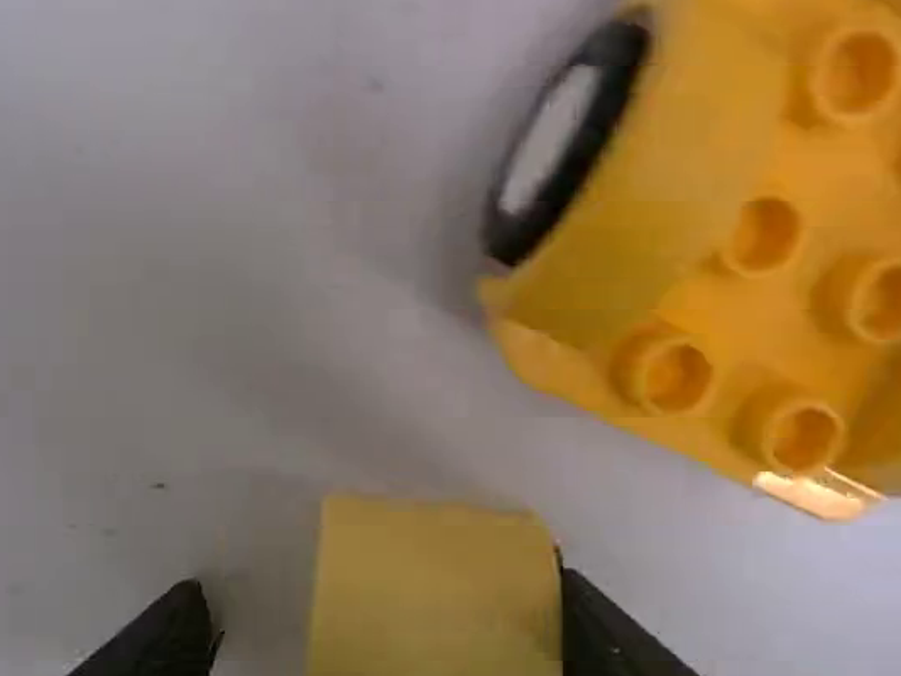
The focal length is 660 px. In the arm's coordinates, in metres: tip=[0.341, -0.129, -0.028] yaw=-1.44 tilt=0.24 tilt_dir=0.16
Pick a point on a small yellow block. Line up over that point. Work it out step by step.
Small yellow block: at (431, 619)
Going straight down, the gripper lands at: (377, 609)
Offset right in the image ≈ 0.006 m
Offset up in the image ≈ 0.008 m
Image right, in the arm's axes = (cos(yaw), sin(yaw)) = (cos(-1.44), sin(-1.44)) = (0.130, -0.991)
Image up, in the arm's axes = (-sin(yaw), cos(yaw)) = (0.991, 0.130)
Move = offset right × image right + offset up × image up = 0.006 × (0.130, -0.991) + 0.008 × (0.991, 0.130) = (0.009, -0.005) m
Goal = tip + move = (0.341, -0.129) + (0.009, -0.005) = (0.350, -0.134) m
Length of the move = √(0.009² + (-0.005)²) = 0.010 m
Lined up already (within 0.02 m)? 0.010 < 0.02, so yes
